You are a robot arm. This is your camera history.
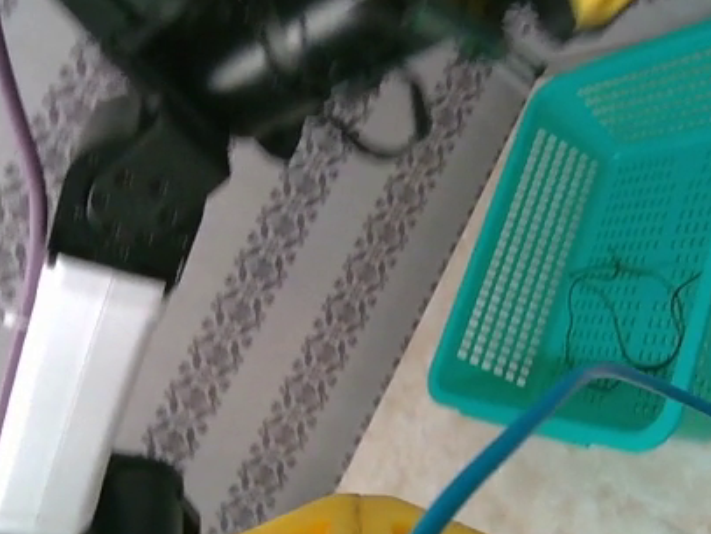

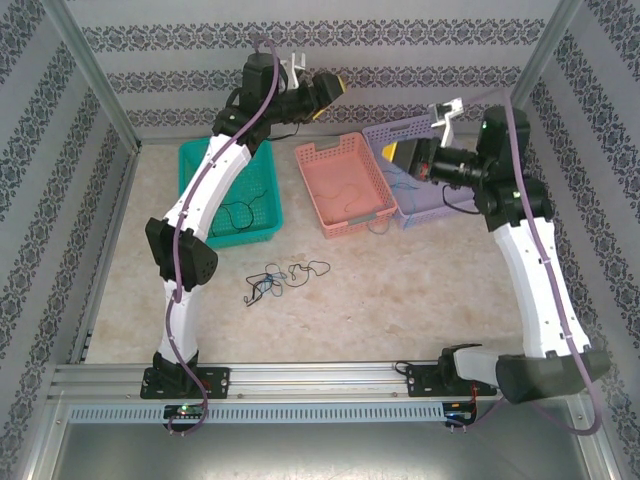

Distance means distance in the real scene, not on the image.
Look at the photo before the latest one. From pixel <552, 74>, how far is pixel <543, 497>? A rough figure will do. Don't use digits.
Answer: fifty-eight centimetres
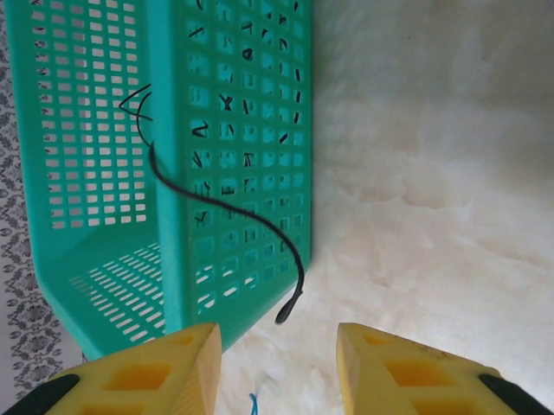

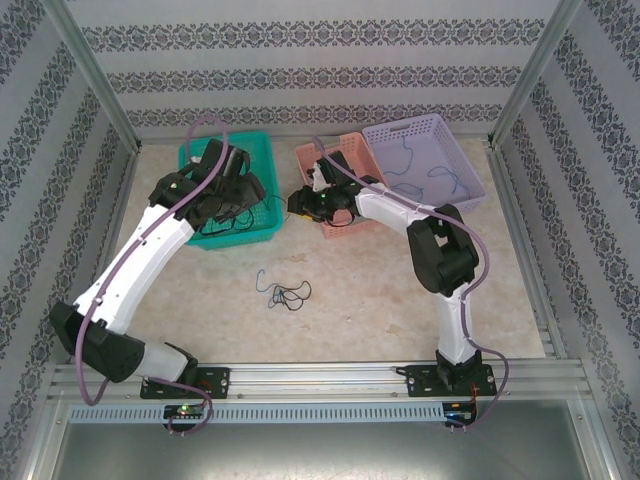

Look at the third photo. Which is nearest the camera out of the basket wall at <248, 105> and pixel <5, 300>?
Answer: the basket wall at <248, 105>
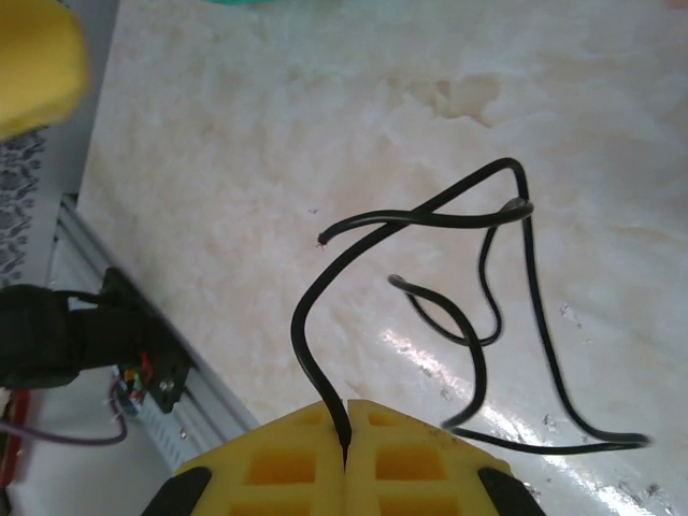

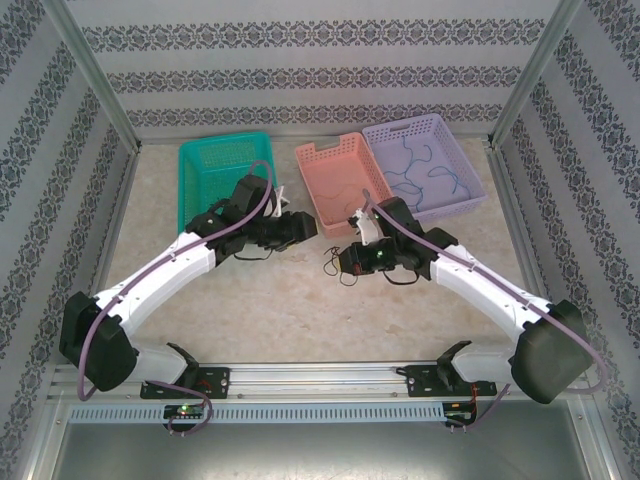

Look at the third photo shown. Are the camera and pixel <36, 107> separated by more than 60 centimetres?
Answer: no
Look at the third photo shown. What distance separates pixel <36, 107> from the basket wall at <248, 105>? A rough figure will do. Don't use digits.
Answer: twenty-four centimetres
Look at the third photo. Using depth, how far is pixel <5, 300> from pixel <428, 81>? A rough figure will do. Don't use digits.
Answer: sixty-five centimetres
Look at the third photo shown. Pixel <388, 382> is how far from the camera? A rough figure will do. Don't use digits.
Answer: six centimetres
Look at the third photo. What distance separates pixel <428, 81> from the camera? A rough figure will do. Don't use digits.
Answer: fifteen centimetres
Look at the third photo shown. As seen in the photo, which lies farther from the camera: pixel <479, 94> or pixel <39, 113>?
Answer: pixel <39, 113>
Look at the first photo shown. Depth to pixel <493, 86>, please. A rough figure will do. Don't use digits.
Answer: ninety-seven centimetres
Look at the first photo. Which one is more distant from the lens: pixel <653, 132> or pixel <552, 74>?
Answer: pixel <552, 74>
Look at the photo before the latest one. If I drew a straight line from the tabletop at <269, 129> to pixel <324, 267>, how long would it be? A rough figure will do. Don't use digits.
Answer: thirteen centimetres
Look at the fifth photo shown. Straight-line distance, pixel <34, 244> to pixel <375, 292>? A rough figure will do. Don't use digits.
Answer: sixty-two centimetres
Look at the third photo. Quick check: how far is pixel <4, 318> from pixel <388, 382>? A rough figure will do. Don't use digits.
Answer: sixty-seven centimetres
